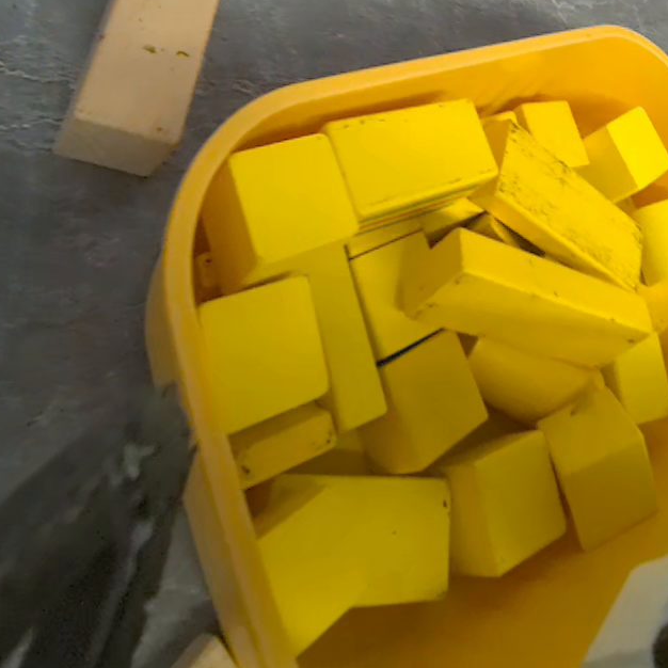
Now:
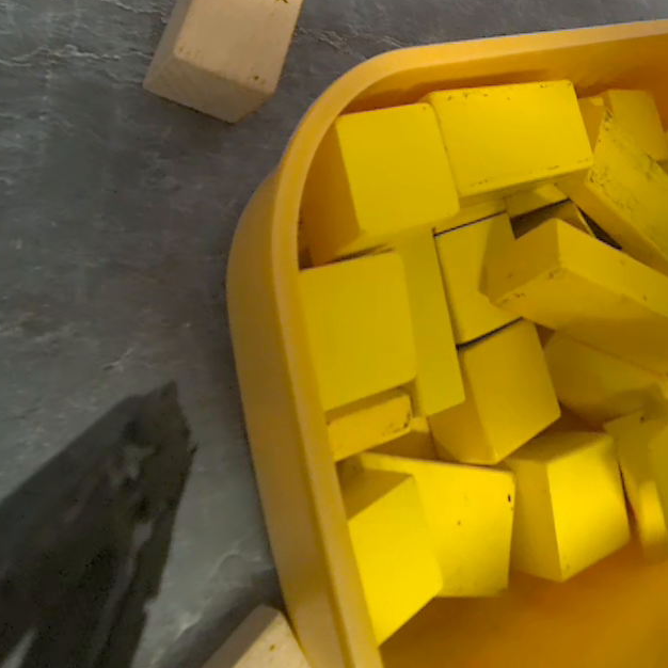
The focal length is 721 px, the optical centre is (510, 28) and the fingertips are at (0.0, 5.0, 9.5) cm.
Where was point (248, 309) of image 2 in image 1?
[161, 349]
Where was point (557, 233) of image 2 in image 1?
[461, 241]
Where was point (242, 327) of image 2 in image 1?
[159, 368]
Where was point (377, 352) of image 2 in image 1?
[284, 375]
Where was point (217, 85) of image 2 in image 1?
[122, 141]
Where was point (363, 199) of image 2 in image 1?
[259, 229]
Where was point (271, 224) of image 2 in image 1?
[166, 263]
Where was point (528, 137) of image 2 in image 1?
[427, 154]
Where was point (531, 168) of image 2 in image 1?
[433, 183]
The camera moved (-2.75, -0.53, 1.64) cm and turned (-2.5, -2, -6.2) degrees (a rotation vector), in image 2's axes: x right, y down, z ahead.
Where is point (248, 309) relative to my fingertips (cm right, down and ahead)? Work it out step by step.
In image 1: (161, 349)
Lens distortion: small
With the camera's turn undone = (161, 349) rotated by (2.5, 2, 6.2) degrees = (167, 271)
Parallax in x = 167 − 248 = -81 px
Pixels from centre = 167 − 510 = -343 px
Depth = (focal length × move right − pixels from centre × move ahead) ÷ parallax = (721 × (-2.75) − (-343) × 1.64) ÷ (-81) = (-1982.75 − (-562.52)) ÷ (-81) = -1420.23 ÷ (-81) = 17.5 cm
Right of the camera ≈ -6.4 cm
Down from the camera ≈ 6.4 cm
From the fingertips = (right, down, depth) − fingertips = (-6.4, 6.4, 17.5) − (0.0, 5.0, 9.5) = (-6.4, 1.4, 8.0) cm
If I closed now, would that point be between the fingertips? no
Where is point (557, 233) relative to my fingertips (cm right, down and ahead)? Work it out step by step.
In image 1: (461, 241)
Lens distortion: small
With the camera's turn undone = (461, 241) rotated by (2.5, 2, 6.2) degrees = (466, 202)
Parallax in x = 466 − 557 = -91 px
Pixels from centre = 466 − 510 = -44 px
Depth = (focal length × move right − pixels from centre × move ahead) ÷ parallax = (721 × (-2.75) − (-44) × 1.64) ÷ (-91) = (-1982.75 − (-72.16)) ÷ (-91) = -1910.59 ÷ (-91) = 21.0 cm
Right of the camera ≈ 1.4 cm
Down from the camera ≈ 5.6 cm
From the fingertips = (right, down, depth) − fingertips = (1.4, 5.6, 21.0) − (0.0, 5.0, 9.5) = (1.4, 0.6, 11.5) cm
If I closed now, would that point be between the fingertips? no
